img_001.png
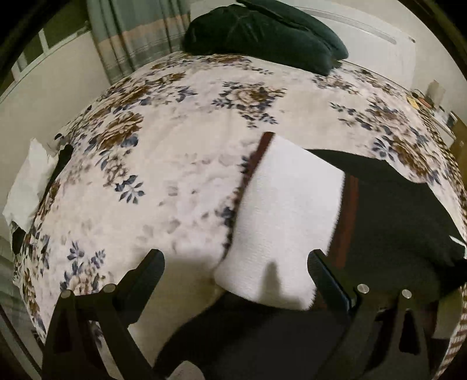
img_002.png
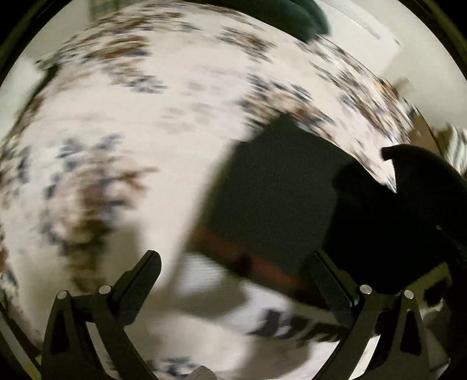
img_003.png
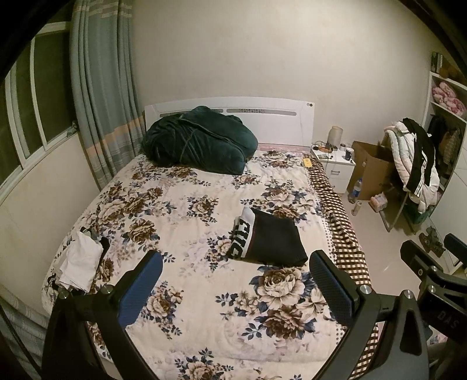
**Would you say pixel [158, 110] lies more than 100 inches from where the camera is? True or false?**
False

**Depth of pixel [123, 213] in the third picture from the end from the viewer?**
~10.7 inches

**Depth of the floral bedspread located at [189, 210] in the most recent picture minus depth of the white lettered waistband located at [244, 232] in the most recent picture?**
~9.1 inches

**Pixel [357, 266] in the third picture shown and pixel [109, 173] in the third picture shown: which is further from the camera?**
Pixel [109, 173] in the third picture shown

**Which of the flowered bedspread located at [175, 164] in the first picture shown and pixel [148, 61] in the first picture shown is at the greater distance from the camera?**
Pixel [148, 61] in the first picture shown

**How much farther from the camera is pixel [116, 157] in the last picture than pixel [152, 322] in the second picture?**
51.4 inches

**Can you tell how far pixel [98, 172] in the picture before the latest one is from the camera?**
~7.5 inches

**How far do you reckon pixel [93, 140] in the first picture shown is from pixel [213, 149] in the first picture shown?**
~16.6 inches

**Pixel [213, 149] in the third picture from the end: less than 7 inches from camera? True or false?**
False

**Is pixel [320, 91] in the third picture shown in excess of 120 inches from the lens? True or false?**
False

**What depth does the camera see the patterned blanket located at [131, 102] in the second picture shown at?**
~9.2 inches

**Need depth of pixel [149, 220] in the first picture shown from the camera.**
~10.3 inches

